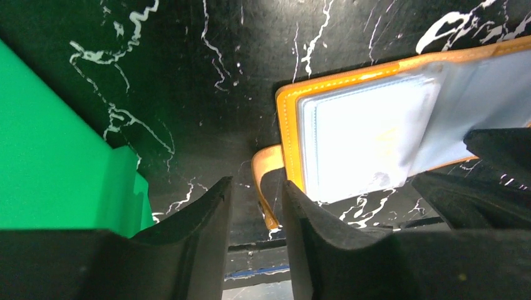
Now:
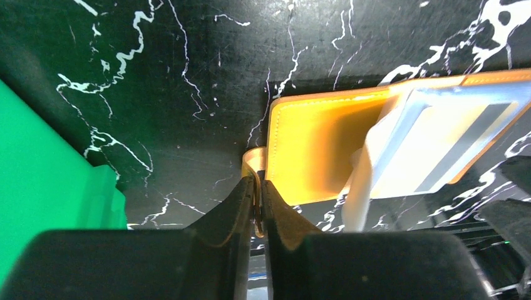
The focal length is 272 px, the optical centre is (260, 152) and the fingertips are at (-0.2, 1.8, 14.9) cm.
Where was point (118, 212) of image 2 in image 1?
[141, 200]
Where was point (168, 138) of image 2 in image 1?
[189, 114]
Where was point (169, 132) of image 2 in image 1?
[190, 107]
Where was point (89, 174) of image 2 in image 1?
[108, 158]
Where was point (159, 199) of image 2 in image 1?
[182, 185]
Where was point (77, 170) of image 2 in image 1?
[97, 153]
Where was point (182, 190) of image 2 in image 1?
[206, 174]
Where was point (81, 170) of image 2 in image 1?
[101, 153]
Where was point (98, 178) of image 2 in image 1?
[118, 162]
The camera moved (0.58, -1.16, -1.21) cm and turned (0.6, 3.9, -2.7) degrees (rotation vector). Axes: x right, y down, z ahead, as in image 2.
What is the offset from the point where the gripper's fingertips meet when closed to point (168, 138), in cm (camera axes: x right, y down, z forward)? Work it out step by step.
Match in image 1: (189, 114)
Lens distortion: small
Corrected for the turn = (189, 114) rotated by (-0.6, -3.9, 2.7) degrees = (171, 112)
Disparity in y = 112 - 138 = -26 px
Pixels from centre = 112 - 152 = -40 px
Depth = (focal length · move down - pixels from centre · move ahead) / disparity = (272 · (-1.16) - (-40) · (-1.21)) / (-26) = (-315.52 - 48.4) / (-26) = -363.92 / (-26) = 14.0 cm
Right of the camera = (x - centre x) · depth / focal length = (168 - 260) · 14.0 / 272 = -4.7 cm
Down from the camera = (y - centre y) · depth / focal length = (138 - 152) · 14.0 / 272 = -0.7 cm
From the fingertips = (right, down, depth) - fingertips = (-4.7, -0.7, 14.0) - (-0.2, 1.8, 14.9) = (-4.5, -2.5, -0.9) cm
Would closing now pinch that exact spot? no
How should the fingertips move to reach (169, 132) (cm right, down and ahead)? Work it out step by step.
Match in image 1: (190, 107)
Lens distortion: small
Corrected for the turn = (190, 107) rotated by (-0.6, -3.9, 2.7) degrees = (172, 105)
Disparity in y = 105 - 132 = -27 px
Pixels from centre = 105 - 152 = -47 px
Depth = (focal length · move down - pixels from centre · move ahead) / disparity = (272 · (-1.16) - (-47) · (-1.21)) / (-27) = (-315.52 - 56.87) / (-27) = -372.39 / (-27) = 13.8 cm
Right of the camera = (x - centre x) · depth / focal length = (169 - 260) · 13.8 / 272 = -4.6 cm
Down from the camera = (y - centre y) · depth / focal length = (132 - 152) · 13.8 / 272 = -1.0 cm
From the fingertips = (right, down, depth) - fingertips = (-4.6, -1.0, 13.8) - (-0.2, 1.8, 14.9) = (-4.4, -2.8, -1.1) cm
Would closing now pinch that exact spot? no
